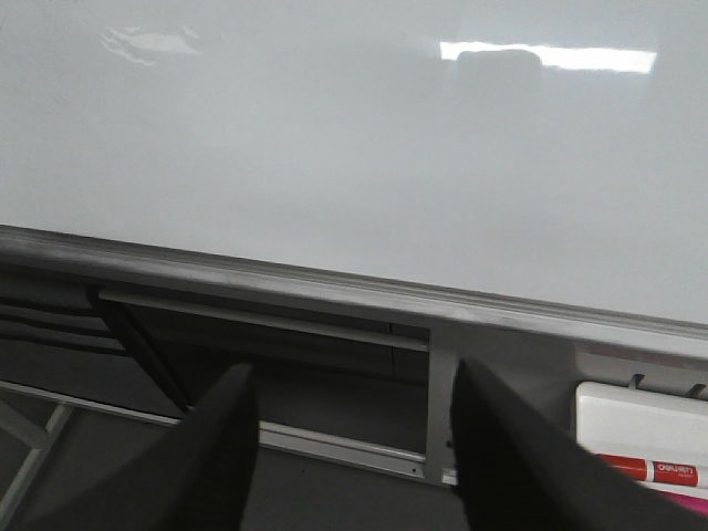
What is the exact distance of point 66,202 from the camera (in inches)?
13.83

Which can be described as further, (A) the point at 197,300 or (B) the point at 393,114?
(A) the point at 197,300

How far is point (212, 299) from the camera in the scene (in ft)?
1.429

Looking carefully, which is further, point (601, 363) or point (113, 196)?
point (601, 363)

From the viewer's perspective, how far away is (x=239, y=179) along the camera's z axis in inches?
12.41

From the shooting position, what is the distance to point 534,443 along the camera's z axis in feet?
0.266

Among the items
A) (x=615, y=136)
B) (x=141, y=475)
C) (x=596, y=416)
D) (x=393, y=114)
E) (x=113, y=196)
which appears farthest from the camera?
(x=596, y=416)

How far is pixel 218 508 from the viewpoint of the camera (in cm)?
8.6

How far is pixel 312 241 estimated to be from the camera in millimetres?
317

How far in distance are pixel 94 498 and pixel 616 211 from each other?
26.0 centimetres

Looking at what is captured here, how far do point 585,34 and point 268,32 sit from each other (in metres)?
0.153

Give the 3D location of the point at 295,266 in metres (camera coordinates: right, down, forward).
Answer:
(-0.038, 0.007, 0.325)

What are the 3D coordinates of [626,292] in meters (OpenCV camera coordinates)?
(0.138, 0.020, 0.280)

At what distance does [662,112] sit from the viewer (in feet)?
0.806

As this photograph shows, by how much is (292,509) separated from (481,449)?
1053 millimetres

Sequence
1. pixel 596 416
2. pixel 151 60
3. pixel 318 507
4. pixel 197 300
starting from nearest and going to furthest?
pixel 151 60 < pixel 596 416 < pixel 197 300 < pixel 318 507

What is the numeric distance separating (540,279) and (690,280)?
70 mm

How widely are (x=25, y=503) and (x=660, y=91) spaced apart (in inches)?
48.98

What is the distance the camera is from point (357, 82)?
0.913 ft

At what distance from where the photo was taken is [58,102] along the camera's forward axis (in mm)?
328

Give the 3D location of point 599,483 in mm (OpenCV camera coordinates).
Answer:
(31, 30, 71)

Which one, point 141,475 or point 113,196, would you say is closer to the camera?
point 141,475

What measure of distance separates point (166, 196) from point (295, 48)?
0.121 metres
